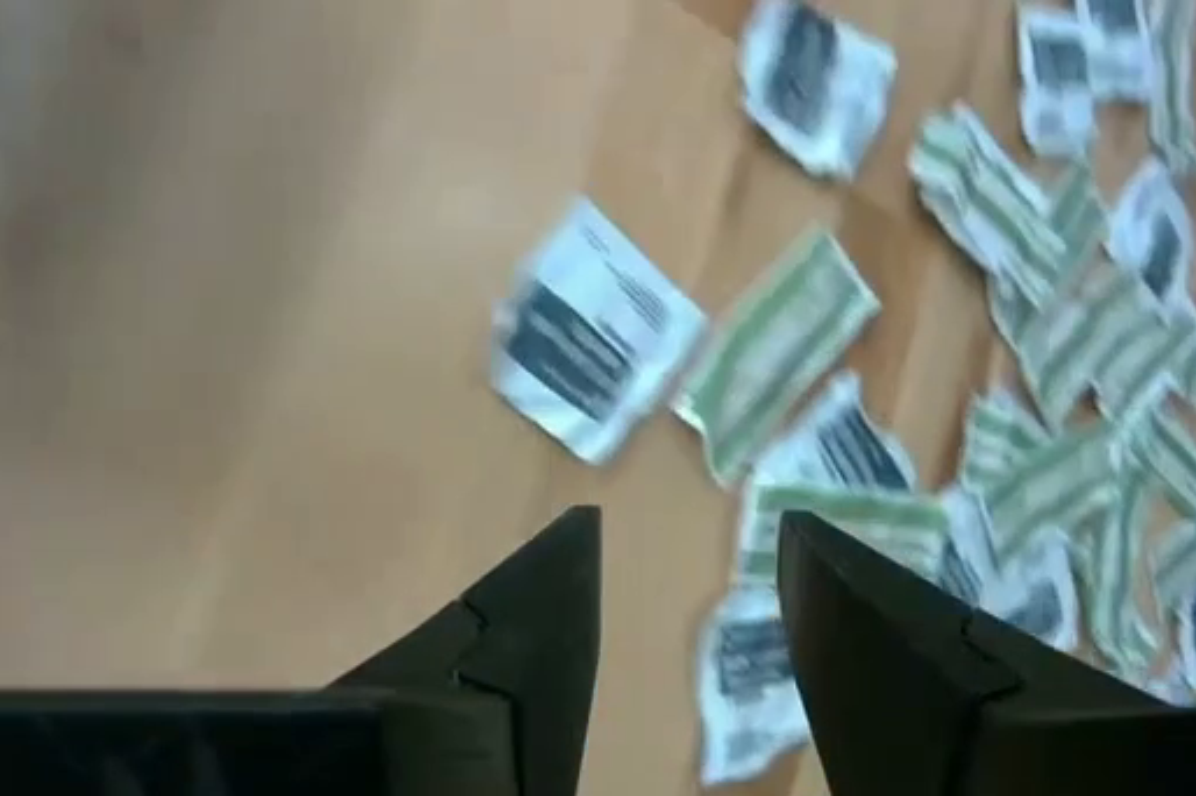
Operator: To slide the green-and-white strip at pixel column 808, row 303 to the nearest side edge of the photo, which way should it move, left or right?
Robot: right
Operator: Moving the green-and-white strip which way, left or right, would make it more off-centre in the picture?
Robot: right
